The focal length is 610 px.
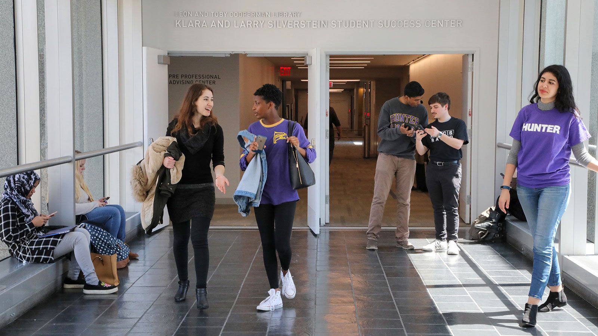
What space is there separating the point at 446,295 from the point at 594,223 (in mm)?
1521

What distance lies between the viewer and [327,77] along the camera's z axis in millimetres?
7836

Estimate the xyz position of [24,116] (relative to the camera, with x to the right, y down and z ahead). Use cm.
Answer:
(-234, -44, 523)

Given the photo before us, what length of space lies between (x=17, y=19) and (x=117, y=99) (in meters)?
2.40

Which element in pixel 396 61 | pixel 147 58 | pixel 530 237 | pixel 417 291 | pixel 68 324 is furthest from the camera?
pixel 396 61

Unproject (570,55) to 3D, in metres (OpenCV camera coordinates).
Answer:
(2.24, -0.93, 5.06)

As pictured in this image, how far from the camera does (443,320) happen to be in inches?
164

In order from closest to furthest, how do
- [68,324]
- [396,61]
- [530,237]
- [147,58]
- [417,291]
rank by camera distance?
[68,324] < [417,291] < [530,237] < [147,58] < [396,61]

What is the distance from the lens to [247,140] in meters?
4.16

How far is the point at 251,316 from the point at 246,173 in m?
1.02

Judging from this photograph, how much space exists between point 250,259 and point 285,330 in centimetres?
213

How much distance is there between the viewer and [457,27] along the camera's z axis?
25.3ft

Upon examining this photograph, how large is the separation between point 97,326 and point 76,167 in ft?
7.01

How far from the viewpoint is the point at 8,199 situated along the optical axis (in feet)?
14.7

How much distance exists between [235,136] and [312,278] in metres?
5.04

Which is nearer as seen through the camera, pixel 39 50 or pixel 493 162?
pixel 39 50

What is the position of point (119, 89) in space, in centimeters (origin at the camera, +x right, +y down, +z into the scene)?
(-223, -98, 763)

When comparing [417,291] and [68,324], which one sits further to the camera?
[417,291]

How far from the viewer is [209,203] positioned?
4.34 m

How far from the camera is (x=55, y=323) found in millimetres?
4137

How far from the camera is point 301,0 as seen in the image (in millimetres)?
7730

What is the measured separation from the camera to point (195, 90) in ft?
14.3

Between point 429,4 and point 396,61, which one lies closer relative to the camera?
point 429,4
